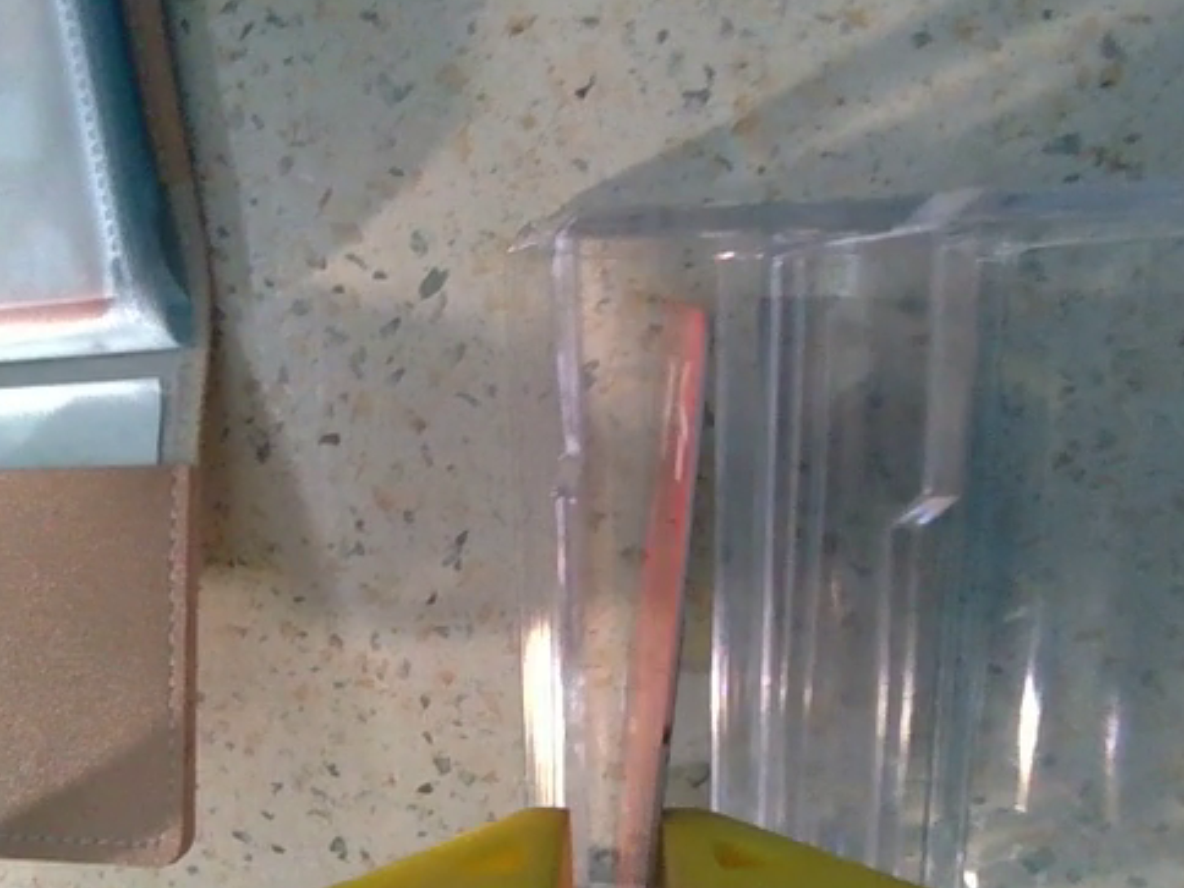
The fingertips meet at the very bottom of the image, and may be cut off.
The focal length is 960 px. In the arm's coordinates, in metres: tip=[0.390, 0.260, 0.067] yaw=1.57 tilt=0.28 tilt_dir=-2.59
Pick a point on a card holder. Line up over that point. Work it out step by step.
Card holder: at (1, 686)
Going straight down, the gripper lands at: (663, 664)
Gap right in the image ≈ -0.099 m
Gap up in the image ≈ -0.002 m
Image right, in the arm's axes = (cos(yaw), sin(yaw)) = (cos(1.57), sin(1.57)) = (0.001, 1.000)
Image up, in the arm's axes = (-sin(yaw), cos(yaw)) = (-1.000, 0.001)
Move = gap right × image right + gap up × image up = -0.099 × (0.001, 1.000) + (-0.002) × (-1.000, 0.001) = (0.002, -0.099) m
Target = tip + move = (0.390, 0.260) + (0.002, -0.099) = (0.392, 0.161) m
Length of the move = √(0.002² + (-0.099)²) = 0.099 m
Lined up to begin with (within 0.02 m)? 0.099 ≥ 0.02, so no
